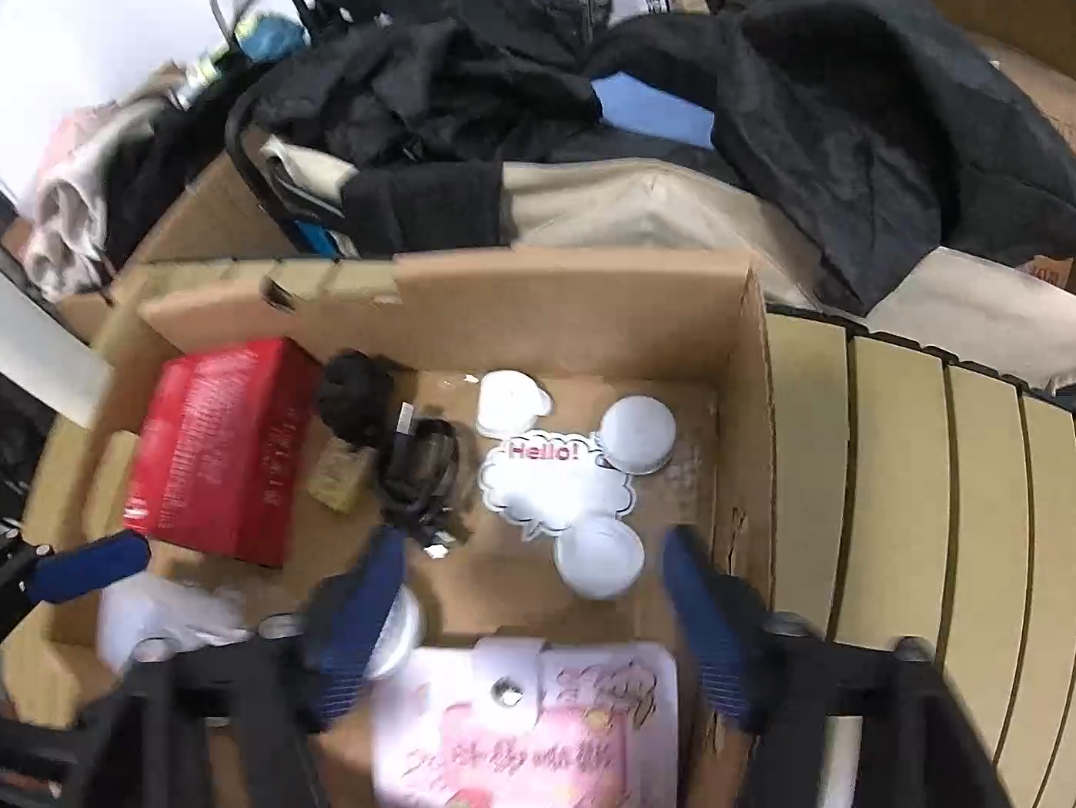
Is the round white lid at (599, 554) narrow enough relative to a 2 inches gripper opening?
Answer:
yes
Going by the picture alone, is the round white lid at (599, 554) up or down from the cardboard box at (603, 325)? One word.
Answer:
down
